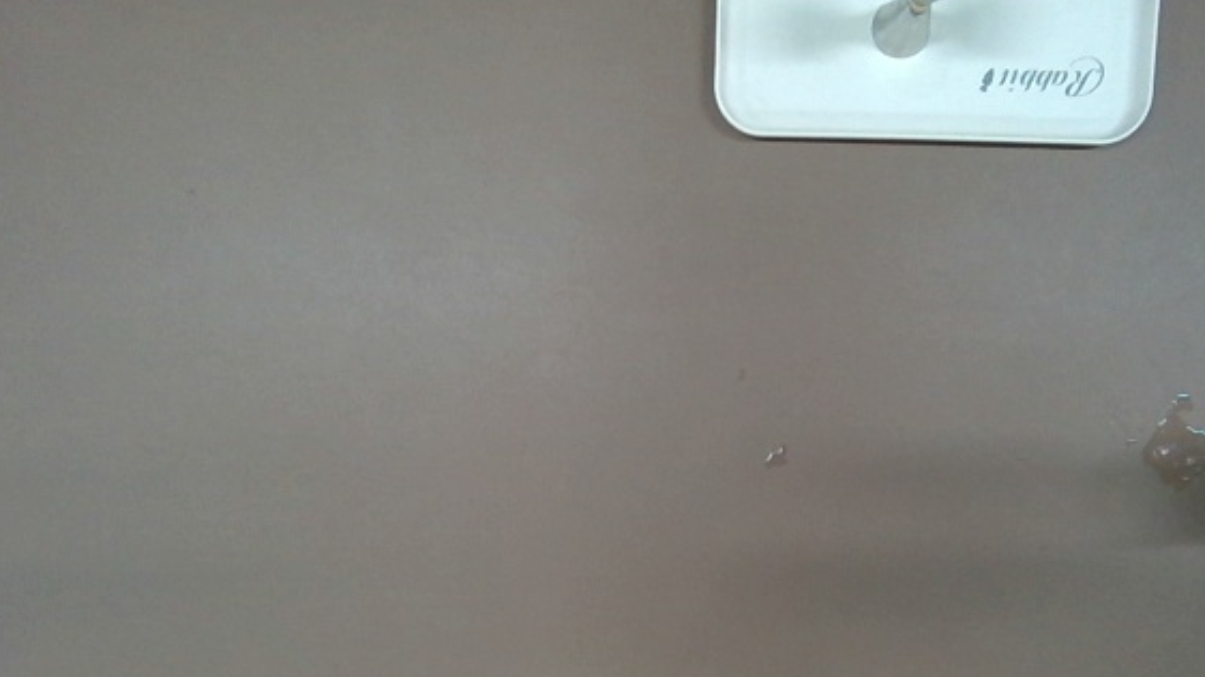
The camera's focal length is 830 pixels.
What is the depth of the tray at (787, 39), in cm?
58.7
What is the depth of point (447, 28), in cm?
58.9
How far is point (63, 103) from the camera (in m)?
0.597
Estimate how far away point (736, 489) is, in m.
0.621
